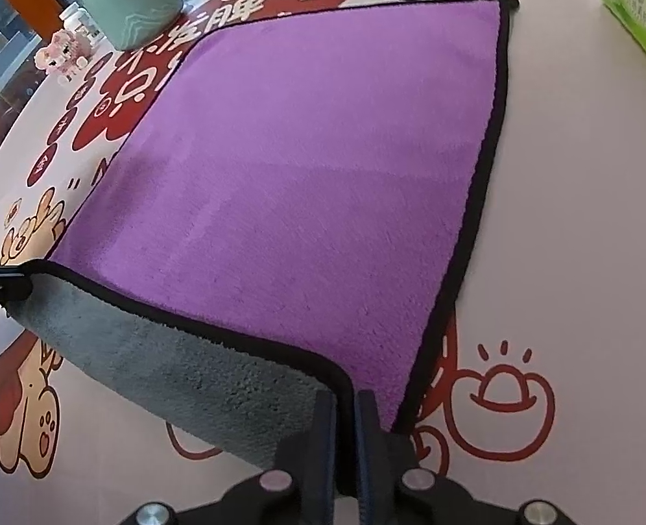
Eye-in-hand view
Depth of the point at column 384, row 448 from the viewer? Answer in a sentence. The point at column 384, row 448 sits 8.3 cm from the camera.
Depth of the point at column 504, row 367 from the viewer? Answer in a sentence. The point at column 504, row 367 sits 13.8 cm from the camera.
Depth of the point at column 478, row 4 from the viewer? Answer in a sentence. The point at column 478, row 4 sits 23.9 cm from the camera.
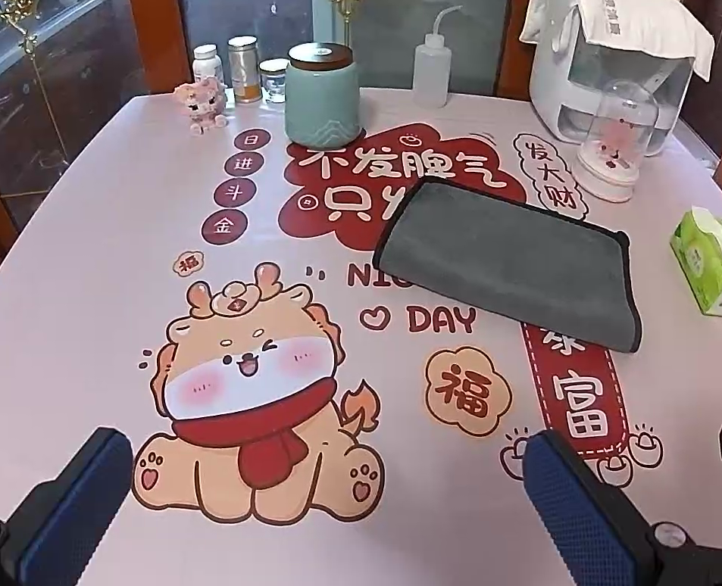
Depth of the point at column 282, row 347 from the viewer? Answer in a sentence. The point at column 282, row 347 sits 43.2 cm from the camera.
Depth of the point at column 98, row 410 from the viewer? Answer in a sentence. The point at column 98, row 410 sits 37.3 cm from the camera.
Depth of the point at column 245, row 164 from the viewer? Answer in a sentence. The point at column 245, row 164 sits 62.9 cm from the camera.
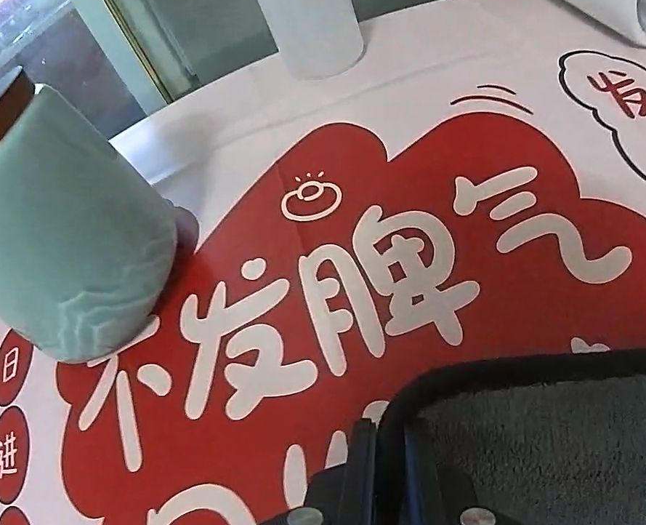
Depth of the point at column 333, row 127 from the viewer? Answer in a sentence. The point at column 333, row 127 sits 27.2 cm from the camera.
Depth of the point at column 520, row 392 from the viewer? Answer in a sentence. The point at column 520, row 392 sits 13.2 cm from the camera.
Depth of the point at column 41, row 179 from the viewer? Answer in a sentence. The point at column 41, row 179 sits 15.9 cm from the camera.
